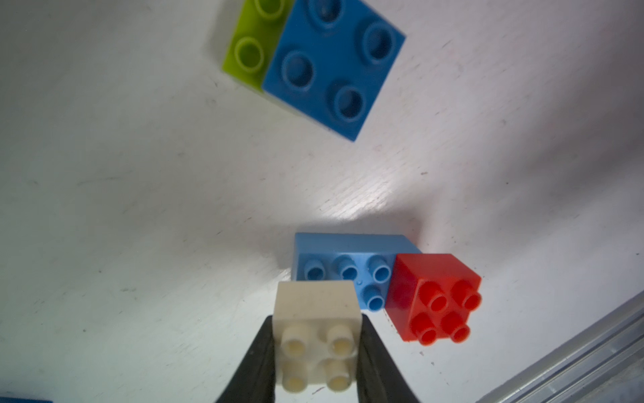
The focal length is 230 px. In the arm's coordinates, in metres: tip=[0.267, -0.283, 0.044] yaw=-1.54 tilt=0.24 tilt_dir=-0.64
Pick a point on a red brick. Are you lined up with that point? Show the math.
Red brick: pixel (435, 300)
Where the gripper would land: (319, 326)
Error right in the image ≈ 0.055 m
Error up in the image ≈ 0.003 m
Image right, in the arm's axes = (cos(yaw), sin(yaw)) = (cos(-1.54), sin(-1.54)) = (0.031, -1.000)
Image up, in the arm's axes = (-sin(yaw), cos(yaw)) = (1.000, 0.031)
Move = error right * image right + error up * image up = 0.055 * (0.031, -1.000) + 0.003 * (1.000, 0.031) = (0.005, -0.055) m
Target = tip + move = (0.267, -0.283) + (0.005, -0.055) = (0.272, -0.338) m
Distance to move = sqrt(0.005^2 + (-0.055)^2) = 0.055 m
Lined up (within 0.02 m)? 0.055 >= 0.02, so no
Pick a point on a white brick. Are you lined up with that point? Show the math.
White brick: pixel (315, 306)
Where the gripper would land: (319, 326)
Error right in the image ≈ -0.002 m
Error up in the image ≈ 0.017 m
Image right, in the arm's axes = (cos(yaw), sin(yaw)) = (cos(-1.54), sin(-1.54)) = (0.031, -1.000)
Image up, in the arm's axes = (-sin(yaw), cos(yaw)) = (1.000, 0.031)
Move = error right * image right + error up * image up = -0.002 * (0.031, -1.000) + 0.017 * (1.000, 0.031) = (0.017, 0.003) m
Target = tip + move = (0.267, -0.283) + (0.017, 0.003) = (0.284, -0.280) m
Distance to move = sqrt(0.017^2 + 0.003^2) = 0.017 m
Lined up (within 0.02 m)? 0.017 < 0.02, so yes
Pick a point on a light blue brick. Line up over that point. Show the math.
Light blue brick: pixel (348, 265)
Where the gripper would land: (319, 326)
Error right in the image ≈ 0.016 m
Error up in the image ≈ 0.018 m
Image right, in the arm's axes = (cos(yaw), sin(yaw)) = (cos(-1.54), sin(-1.54)) = (0.031, -1.000)
Image up, in the arm's axes = (-sin(yaw), cos(yaw)) = (1.000, 0.031)
Move = error right * image right + error up * image up = 0.016 * (0.031, -1.000) + 0.018 * (1.000, 0.031) = (0.018, -0.015) m
Target = tip + move = (0.267, -0.283) + (0.018, -0.015) = (0.285, -0.298) m
Distance to move = sqrt(0.018^2 + (-0.015)^2) = 0.023 m
Lined up to begin with (within 0.02 m)? 0.023 >= 0.02, so no
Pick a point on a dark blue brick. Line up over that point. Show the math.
Dark blue brick: pixel (330, 66)
Where the gripper would land: (319, 326)
Error right in the image ≈ 0.002 m
Error up in the image ≈ 0.090 m
Image right, in the arm's axes = (cos(yaw), sin(yaw)) = (cos(-1.54), sin(-1.54)) = (0.031, -1.000)
Image up, in the arm's axes = (-sin(yaw), cos(yaw)) = (1.000, 0.031)
Move = error right * image right + error up * image up = 0.002 * (0.031, -1.000) + 0.090 * (1.000, 0.031) = (0.090, 0.001) m
Target = tip + move = (0.267, -0.283) + (0.090, 0.001) = (0.357, -0.282) m
Distance to move = sqrt(0.090^2 + 0.001^2) = 0.090 m
Lined up to begin with (within 0.02 m)? 0.090 >= 0.02, so no
